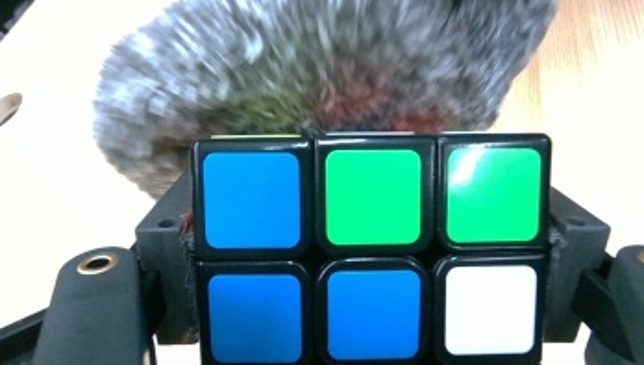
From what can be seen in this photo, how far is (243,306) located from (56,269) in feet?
0.74

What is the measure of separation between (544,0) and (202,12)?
0.10 meters

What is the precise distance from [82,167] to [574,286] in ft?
1.01

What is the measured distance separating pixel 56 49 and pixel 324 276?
0.45 meters

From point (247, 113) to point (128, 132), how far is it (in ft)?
0.10

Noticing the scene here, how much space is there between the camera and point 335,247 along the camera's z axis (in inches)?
2.82

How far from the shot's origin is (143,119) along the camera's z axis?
0.10m

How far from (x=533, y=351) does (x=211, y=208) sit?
0.06 metres

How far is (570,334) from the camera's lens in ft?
0.24

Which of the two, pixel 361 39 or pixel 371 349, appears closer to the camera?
pixel 371 349

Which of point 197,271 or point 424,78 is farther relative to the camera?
point 424,78

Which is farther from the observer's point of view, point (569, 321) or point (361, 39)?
point (361, 39)

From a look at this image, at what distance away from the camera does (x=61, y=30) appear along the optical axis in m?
0.42

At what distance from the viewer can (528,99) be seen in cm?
21.4

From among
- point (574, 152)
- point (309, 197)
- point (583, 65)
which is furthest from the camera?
point (583, 65)

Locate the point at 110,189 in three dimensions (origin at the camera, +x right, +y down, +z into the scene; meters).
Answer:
(-0.141, 0.005, 0.266)

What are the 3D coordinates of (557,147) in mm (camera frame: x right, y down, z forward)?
(114, -17, 193)

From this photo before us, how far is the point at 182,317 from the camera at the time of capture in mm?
76

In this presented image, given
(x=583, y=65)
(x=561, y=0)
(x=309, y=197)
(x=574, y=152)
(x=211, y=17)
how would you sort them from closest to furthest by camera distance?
(x=309, y=197) → (x=211, y=17) → (x=574, y=152) → (x=583, y=65) → (x=561, y=0)

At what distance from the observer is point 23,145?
1.064 ft

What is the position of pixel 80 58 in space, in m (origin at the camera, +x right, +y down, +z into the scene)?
(-0.224, -0.115, 0.375)

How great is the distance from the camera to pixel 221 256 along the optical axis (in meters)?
0.07

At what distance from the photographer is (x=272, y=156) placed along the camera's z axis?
70mm
